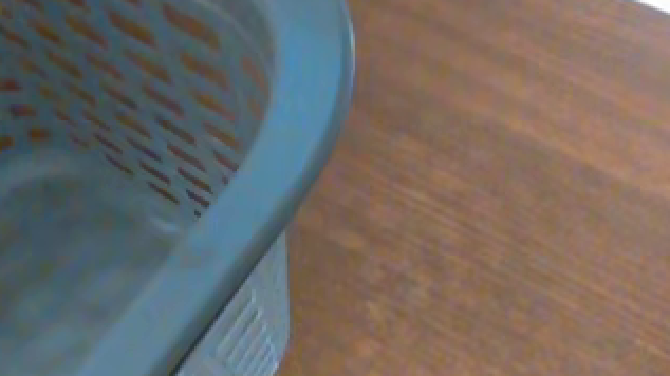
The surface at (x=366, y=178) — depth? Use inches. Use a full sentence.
The surface at (x=366, y=178) appears at a camera distance of 18.8 in.
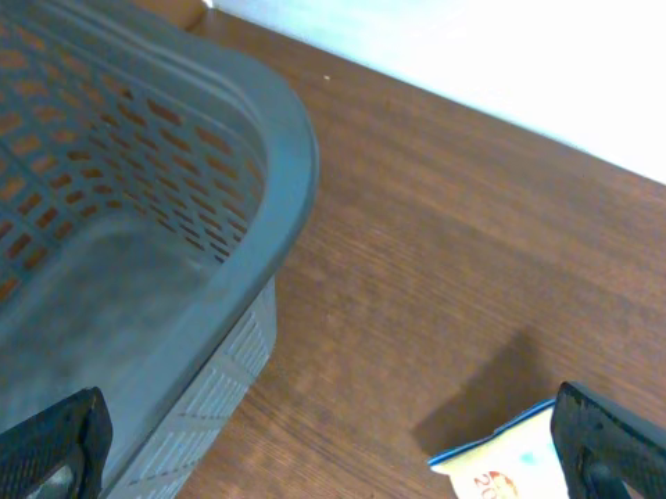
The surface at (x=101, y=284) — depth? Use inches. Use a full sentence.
The surface at (x=101, y=284) appears at a camera distance of 16.9 in.
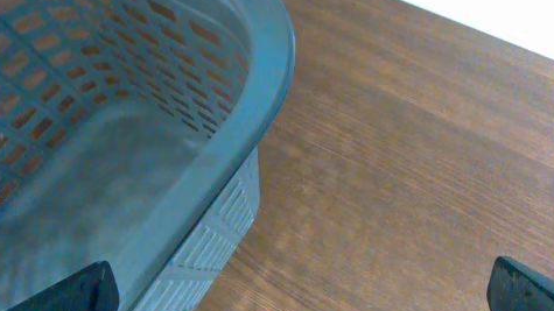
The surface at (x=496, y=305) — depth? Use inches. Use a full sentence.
The surface at (x=496, y=305) appears at a camera distance of 3.5 in.
